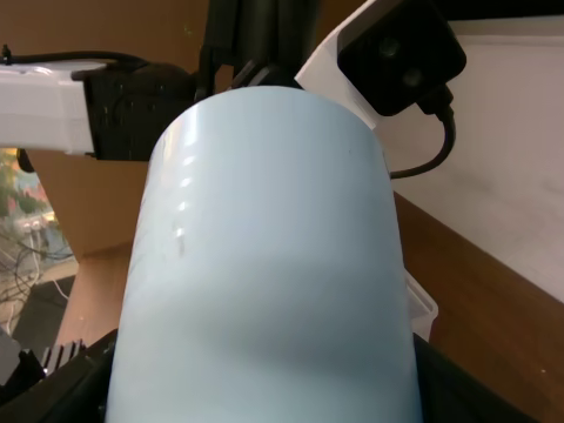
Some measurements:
foreground pick, the point at (455, 44) vs the point at (2, 189): The point at (455, 44)
light-blue cup in frame: Yes
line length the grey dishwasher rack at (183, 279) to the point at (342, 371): No grey dishwasher rack in this image
